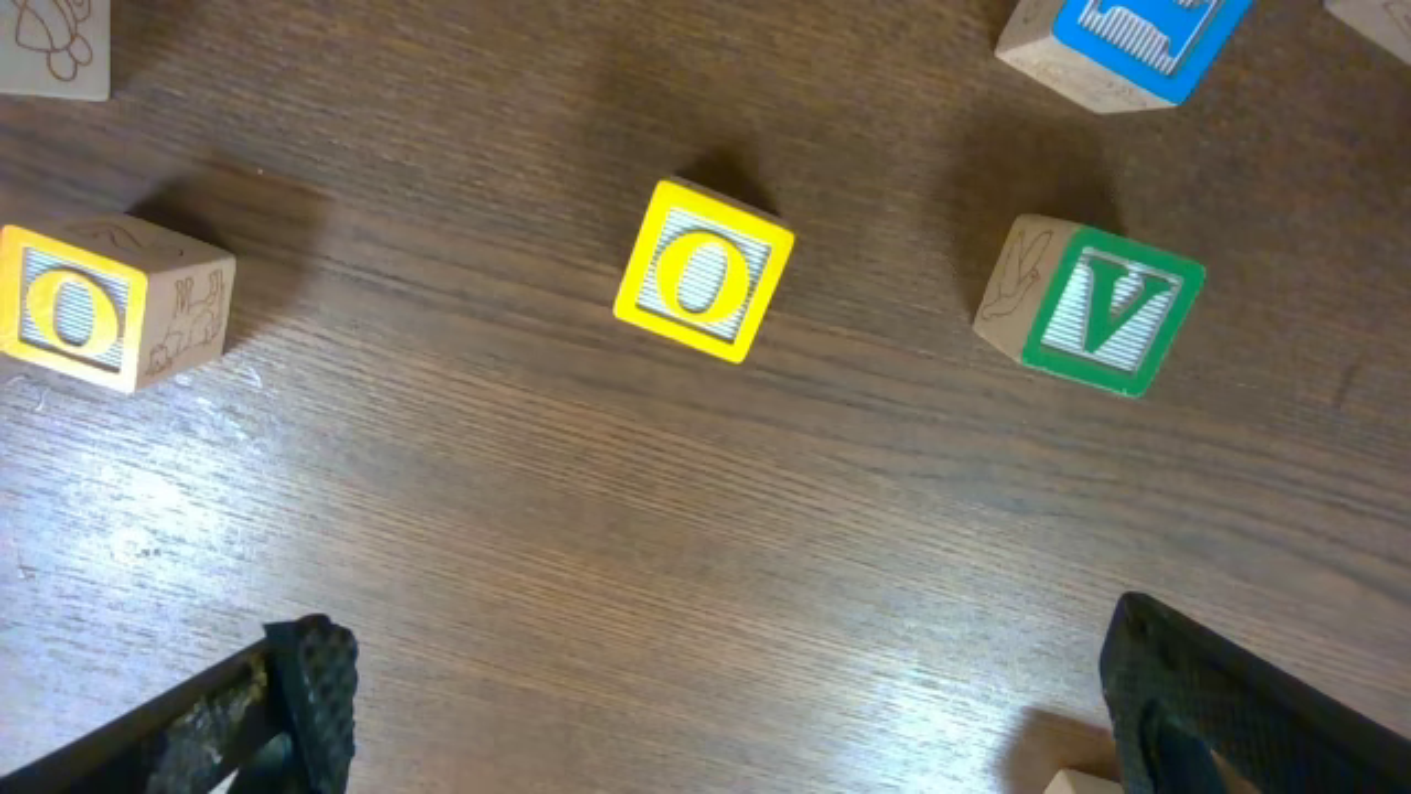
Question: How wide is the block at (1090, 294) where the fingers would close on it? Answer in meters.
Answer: 0.041 m

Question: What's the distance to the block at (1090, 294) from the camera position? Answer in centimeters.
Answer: 14.7 cm

